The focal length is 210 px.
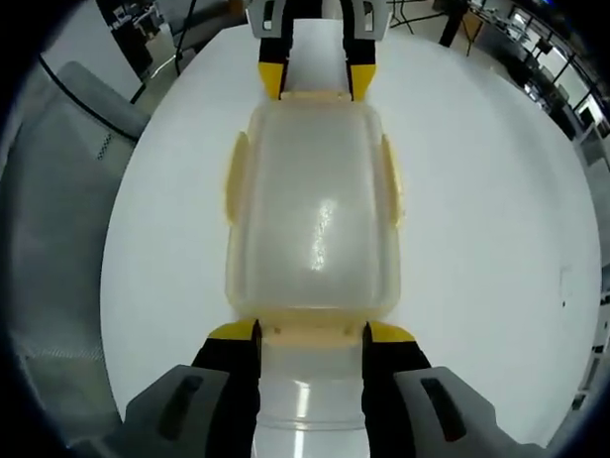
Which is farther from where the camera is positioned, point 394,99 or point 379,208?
point 394,99

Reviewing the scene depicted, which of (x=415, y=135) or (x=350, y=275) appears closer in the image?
(x=350, y=275)

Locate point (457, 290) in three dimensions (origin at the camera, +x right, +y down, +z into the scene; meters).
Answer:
(0.114, 0.046, 0.123)

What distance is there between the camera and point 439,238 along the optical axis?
0.133 metres

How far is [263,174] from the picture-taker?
14.4cm

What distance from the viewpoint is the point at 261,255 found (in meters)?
0.129

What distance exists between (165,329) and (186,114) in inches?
8.15

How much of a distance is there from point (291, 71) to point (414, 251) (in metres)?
0.217

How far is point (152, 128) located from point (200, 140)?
9.1 cm

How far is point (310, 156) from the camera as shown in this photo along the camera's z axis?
148 mm

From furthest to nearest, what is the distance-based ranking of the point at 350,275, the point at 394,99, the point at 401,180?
the point at 394,99 > the point at 401,180 > the point at 350,275

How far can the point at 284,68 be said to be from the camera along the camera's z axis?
0.127 metres

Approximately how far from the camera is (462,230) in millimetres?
134

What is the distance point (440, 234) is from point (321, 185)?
0.096 m

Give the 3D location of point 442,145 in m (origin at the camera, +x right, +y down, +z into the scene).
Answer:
(0.128, -0.079, 0.155)

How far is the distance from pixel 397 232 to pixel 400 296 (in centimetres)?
4.4

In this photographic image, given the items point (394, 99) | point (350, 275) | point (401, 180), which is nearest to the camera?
point (350, 275)

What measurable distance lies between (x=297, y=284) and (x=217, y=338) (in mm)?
59

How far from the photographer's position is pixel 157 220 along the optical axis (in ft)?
0.470

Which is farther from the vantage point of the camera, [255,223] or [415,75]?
[415,75]

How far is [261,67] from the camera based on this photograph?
0.125 meters

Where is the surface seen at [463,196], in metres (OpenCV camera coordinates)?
(0.136, -0.028, 0.142)

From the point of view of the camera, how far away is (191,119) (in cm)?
17.1
